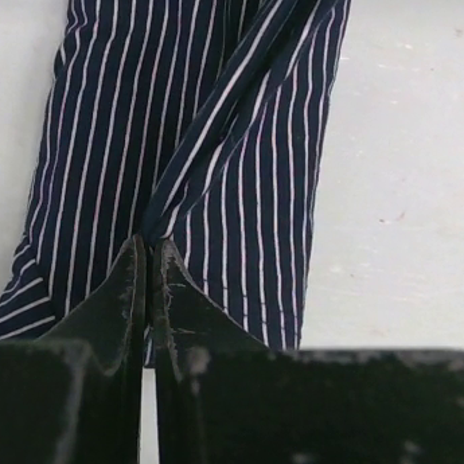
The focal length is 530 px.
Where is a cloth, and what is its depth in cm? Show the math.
Pixel: (195, 67)
Edge pixels: (54, 68), (323, 128)
Size in pixels = √((323 − 54)² + (128 − 68)²) = 276 px
True size ≈ 10.8 cm
Distance = focal length × true size ÷ size in pixels = 530 × 10.8 ÷ 276 = 20.7 cm
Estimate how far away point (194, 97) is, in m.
0.208
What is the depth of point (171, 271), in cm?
11.8
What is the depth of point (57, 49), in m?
0.208
